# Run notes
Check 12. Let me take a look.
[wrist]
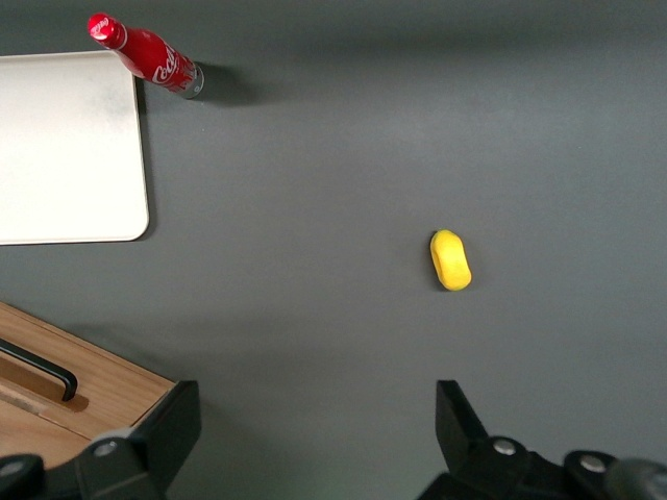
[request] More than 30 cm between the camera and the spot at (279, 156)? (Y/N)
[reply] Y
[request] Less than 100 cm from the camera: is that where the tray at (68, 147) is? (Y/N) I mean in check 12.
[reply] Y
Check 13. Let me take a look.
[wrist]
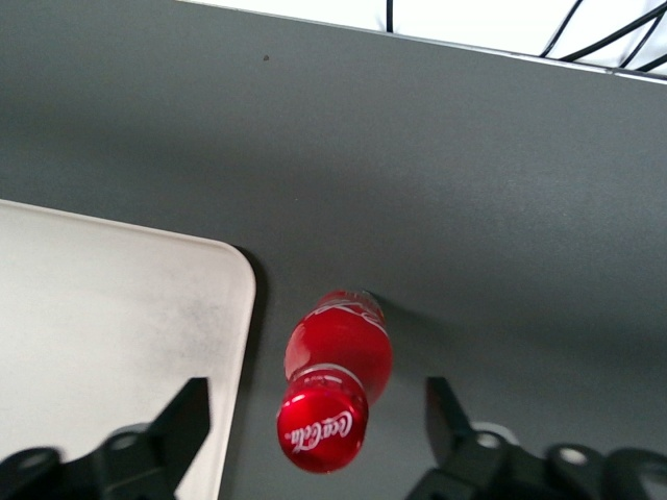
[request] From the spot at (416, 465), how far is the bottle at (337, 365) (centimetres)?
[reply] ~20.3 cm
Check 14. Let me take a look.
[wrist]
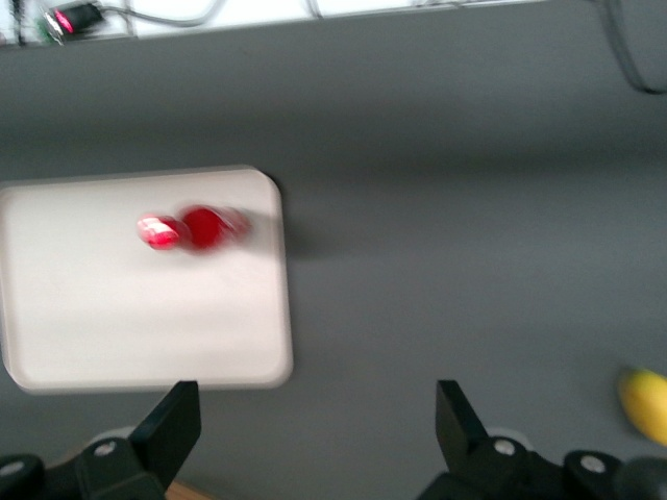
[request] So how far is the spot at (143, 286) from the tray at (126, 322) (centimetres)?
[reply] ~5.4 cm
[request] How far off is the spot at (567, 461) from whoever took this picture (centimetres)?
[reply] ~9.1 cm
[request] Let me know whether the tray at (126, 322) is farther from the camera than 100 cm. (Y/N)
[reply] N
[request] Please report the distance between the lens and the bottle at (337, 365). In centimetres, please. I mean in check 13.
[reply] ~12.7 cm
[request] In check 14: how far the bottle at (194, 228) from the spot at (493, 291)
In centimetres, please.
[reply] ~35.7 cm
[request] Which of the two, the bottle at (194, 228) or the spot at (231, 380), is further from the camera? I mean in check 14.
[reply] the spot at (231, 380)
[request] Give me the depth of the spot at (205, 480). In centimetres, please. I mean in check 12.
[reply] ~64.9 cm
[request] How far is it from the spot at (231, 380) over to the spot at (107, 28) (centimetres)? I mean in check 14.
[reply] ~48.3 cm
